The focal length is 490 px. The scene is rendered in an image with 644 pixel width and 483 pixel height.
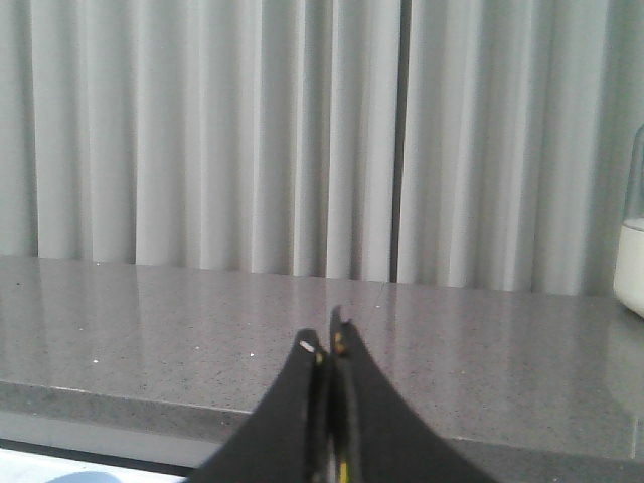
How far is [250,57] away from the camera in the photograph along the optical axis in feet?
3.816

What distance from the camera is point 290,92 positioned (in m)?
1.167

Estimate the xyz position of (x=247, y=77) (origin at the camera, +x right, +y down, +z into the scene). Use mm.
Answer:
(-170, -359, 1175)

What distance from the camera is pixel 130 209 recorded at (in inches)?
52.06

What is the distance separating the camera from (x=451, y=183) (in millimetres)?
1102

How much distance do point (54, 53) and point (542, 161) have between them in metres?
1.202

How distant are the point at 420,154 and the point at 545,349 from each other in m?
0.503

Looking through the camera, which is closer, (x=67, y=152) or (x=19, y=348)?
(x=19, y=348)

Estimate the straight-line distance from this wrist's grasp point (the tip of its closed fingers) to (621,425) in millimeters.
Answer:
575

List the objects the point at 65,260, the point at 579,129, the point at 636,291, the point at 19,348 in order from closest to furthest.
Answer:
the point at 19,348 < the point at 636,291 < the point at 579,129 < the point at 65,260

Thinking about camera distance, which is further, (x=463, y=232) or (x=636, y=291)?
(x=463, y=232)

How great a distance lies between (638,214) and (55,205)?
4.524 ft

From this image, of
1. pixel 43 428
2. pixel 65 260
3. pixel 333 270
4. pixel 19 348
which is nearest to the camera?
pixel 43 428

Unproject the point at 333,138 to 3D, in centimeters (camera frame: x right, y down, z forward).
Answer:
(3.4, -21.0, 113.5)

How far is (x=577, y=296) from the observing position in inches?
42.10

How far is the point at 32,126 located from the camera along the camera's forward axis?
132.4 cm

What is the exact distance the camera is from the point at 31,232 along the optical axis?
137.5cm

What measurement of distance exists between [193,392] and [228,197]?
0.698m

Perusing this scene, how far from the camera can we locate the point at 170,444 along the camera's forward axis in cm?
60.1

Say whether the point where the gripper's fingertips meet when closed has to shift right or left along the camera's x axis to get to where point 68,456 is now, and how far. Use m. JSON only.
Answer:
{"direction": "left", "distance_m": 0.318}

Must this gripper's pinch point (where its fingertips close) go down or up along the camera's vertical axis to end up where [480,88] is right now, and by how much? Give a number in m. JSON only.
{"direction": "up", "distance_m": 0.330}

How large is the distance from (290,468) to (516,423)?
1.856 ft

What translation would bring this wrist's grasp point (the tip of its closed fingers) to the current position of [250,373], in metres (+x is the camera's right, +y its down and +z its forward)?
(-0.094, 0.159, 0.544)

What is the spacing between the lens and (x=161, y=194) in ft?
4.147

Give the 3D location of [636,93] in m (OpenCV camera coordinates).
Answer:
(0.640, -0.276, 1.007)

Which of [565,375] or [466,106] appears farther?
[466,106]

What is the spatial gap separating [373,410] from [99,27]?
136.5 centimetres
